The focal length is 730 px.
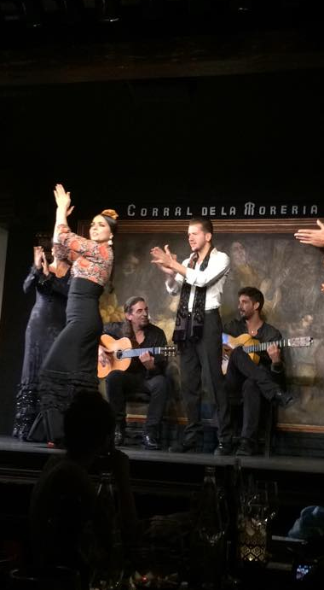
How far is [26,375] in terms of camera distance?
7105 millimetres

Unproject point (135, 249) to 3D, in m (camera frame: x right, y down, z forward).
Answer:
(-0.30, -0.50, 8.18)

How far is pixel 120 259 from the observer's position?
324 inches

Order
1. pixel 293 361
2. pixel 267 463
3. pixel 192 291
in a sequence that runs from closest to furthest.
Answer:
pixel 267 463 < pixel 192 291 < pixel 293 361

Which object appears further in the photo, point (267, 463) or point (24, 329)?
point (24, 329)

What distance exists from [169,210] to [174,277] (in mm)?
975

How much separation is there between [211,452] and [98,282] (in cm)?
247

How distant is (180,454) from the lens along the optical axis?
5817 mm

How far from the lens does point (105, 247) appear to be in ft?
17.5

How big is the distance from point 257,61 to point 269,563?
9.69 feet

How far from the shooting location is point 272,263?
775cm

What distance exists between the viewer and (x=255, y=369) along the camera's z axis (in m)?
6.72

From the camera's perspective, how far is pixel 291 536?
2.67 metres

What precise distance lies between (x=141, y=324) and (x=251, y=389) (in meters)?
1.35

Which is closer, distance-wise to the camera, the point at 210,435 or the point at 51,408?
the point at 51,408

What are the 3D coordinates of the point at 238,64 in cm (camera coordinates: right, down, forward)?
(43, -130, 415)

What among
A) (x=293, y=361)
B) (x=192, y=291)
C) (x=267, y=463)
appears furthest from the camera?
(x=293, y=361)

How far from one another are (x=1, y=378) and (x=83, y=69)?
15.2ft

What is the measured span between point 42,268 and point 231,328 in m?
1.95

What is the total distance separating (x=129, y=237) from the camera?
27.0 feet

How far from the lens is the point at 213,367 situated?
600cm

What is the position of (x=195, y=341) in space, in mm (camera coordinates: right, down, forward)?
(284, 395, 6134)

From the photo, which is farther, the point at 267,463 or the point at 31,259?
the point at 31,259
